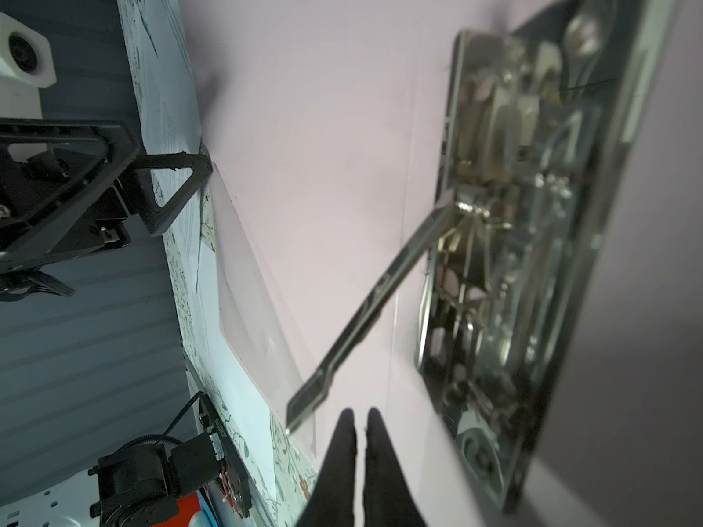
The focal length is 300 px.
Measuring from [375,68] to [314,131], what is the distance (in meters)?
0.036

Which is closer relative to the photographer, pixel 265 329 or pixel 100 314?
pixel 265 329

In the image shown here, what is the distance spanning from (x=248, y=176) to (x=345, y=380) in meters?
0.121

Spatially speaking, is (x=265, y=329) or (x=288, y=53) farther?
(x=265, y=329)

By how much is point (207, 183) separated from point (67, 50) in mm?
489

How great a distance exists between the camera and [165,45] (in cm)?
29.6

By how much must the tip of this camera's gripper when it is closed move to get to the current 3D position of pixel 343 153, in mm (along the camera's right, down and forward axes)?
(-5, -85, 9)

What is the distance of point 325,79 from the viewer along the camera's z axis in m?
0.103

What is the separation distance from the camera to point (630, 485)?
6.3 centimetres

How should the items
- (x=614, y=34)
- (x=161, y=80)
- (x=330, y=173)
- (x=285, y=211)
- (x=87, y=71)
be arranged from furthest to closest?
(x=87, y=71) → (x=161, y=80) → (x=285, y=211) → (x=330, y=173) → (x=614, y=34)

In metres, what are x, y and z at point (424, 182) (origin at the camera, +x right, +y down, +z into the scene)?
(0.021, -0.022, 0.084)

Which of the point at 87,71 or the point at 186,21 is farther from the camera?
the point at 87,71

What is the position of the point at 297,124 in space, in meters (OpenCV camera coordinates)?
(-0.022, -0.054, 0.123)

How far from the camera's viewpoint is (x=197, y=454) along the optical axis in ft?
1.399

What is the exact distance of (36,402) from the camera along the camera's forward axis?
563 mm

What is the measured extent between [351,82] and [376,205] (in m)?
0.038

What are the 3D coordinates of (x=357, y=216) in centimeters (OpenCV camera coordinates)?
(0.2, -1.6, 10.7)

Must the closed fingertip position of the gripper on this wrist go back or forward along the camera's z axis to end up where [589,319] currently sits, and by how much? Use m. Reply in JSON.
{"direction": "back", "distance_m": 0.032}

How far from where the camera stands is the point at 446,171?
0.079 m

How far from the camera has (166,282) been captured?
25.75 inches

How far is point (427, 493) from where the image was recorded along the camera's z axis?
0.117 m

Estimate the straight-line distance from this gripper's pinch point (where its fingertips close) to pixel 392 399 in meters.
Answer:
0.030

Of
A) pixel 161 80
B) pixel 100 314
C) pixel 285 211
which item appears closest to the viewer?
pixel 285 211

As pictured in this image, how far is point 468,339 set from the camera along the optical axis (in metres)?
0.089

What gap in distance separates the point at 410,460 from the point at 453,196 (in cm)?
10.2

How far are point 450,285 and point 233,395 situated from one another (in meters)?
0.341

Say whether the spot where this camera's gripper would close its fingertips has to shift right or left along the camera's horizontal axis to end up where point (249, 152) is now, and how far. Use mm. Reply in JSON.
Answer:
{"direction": "left", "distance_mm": 60}
